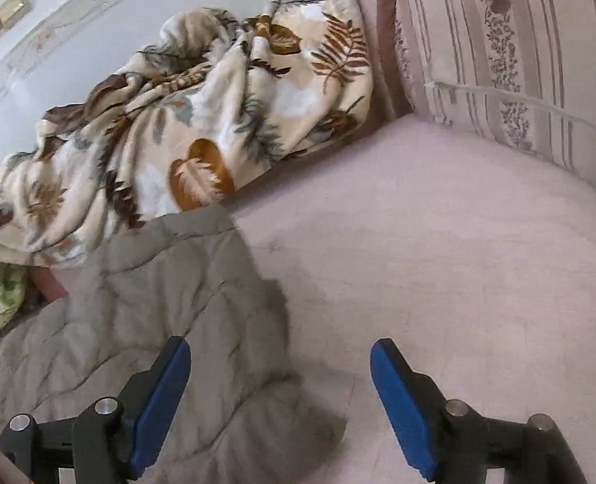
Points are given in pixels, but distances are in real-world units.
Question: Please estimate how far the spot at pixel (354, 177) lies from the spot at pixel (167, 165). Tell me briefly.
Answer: I get 301 mm.

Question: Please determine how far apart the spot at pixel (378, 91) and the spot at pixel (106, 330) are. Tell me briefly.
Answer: 578 mm

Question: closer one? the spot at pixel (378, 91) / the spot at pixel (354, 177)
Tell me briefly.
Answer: Looks like the spot at pixel (354, 177).

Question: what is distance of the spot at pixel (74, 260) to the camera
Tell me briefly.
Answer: I'd estimate 488 mm.

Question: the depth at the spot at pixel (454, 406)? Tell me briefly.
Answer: Around 71 mm.

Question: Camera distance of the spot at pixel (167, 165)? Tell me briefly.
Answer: 492 mm or so.

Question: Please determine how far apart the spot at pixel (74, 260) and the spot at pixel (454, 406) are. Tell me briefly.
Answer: About 614 mm.

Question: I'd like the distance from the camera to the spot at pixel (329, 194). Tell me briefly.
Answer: Approximately 459 mm.

